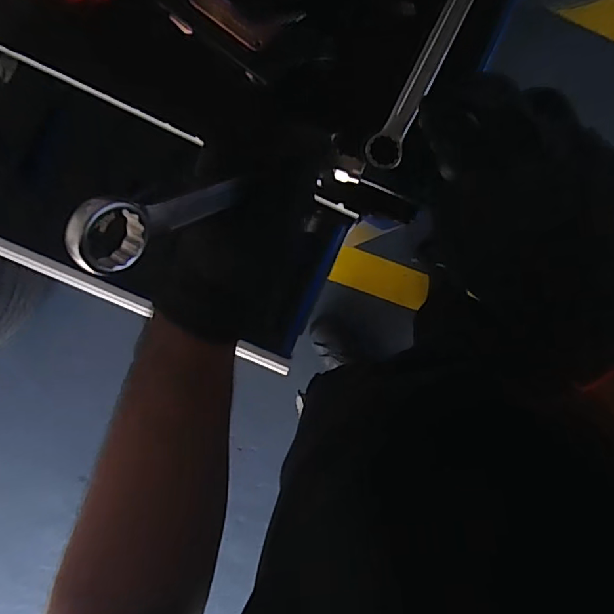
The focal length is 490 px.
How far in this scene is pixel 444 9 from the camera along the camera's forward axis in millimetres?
340

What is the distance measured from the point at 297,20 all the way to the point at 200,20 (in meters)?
0.063

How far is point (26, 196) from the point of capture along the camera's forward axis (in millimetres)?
635

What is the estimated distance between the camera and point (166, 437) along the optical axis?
0.313m

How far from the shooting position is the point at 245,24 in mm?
328

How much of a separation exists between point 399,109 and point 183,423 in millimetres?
260

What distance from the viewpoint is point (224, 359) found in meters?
0.318

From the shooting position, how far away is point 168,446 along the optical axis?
316 millimetres

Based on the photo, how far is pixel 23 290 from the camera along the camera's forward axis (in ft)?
4.155

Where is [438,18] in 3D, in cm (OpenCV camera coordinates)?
(9.5, -20.4, 34.0)

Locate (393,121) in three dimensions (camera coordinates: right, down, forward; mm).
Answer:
(65, -132, 347)

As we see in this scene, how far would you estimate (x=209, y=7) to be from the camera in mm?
328

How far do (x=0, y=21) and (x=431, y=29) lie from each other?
0.317 meters

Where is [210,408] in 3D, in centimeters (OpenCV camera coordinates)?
(-5.9, 6.6, 32.3)

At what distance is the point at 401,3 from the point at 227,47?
12.4cm

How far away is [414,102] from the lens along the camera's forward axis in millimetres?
346

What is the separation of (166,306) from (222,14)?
194mm
